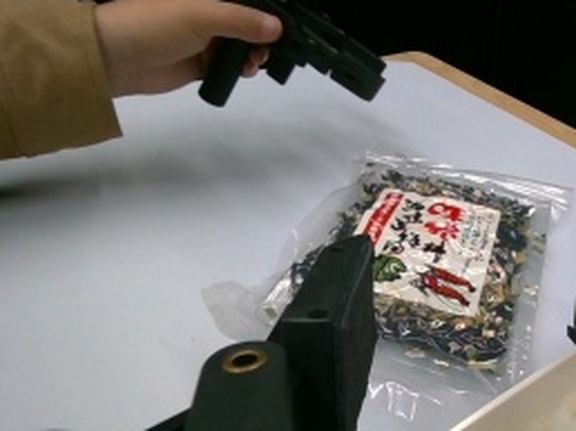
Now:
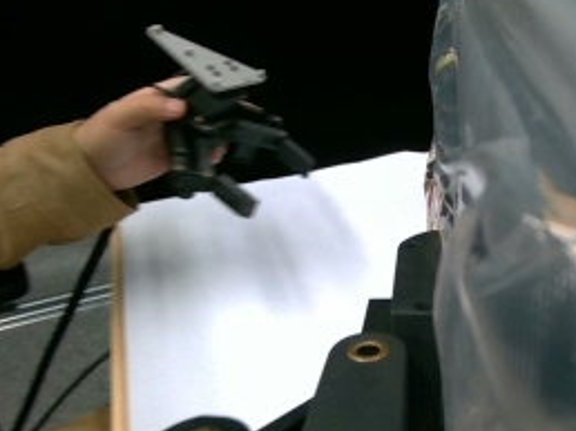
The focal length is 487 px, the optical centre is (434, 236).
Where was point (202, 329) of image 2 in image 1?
[81, 235]
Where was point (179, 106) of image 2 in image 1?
moved
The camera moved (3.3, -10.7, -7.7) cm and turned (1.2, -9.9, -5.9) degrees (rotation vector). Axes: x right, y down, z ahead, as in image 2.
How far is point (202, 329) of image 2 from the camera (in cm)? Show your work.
Match in image 1: (81, 235)
Lens distortion: small
With the camera's turn undone = (81, 235) rotated by (-1.2, 9.9, 5.9) degrees = (197, 216)
Shift in y = 216 - 329 = -113 px
Pixels from centre = 216 - 236 = -20 px
Depth = (focal length × move down - pixels from centre × move ahead) / shift = (487 × (-10.7) - (-20) × (-7.7)) / (-113) = (-5210.9 - 154) / (-113) = -5364.9 / (-113) = 47.5 cm
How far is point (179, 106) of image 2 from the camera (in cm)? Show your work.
Match in image 1: it moved, so can't triangulate
Depth by eye ≈ 42.5 cm
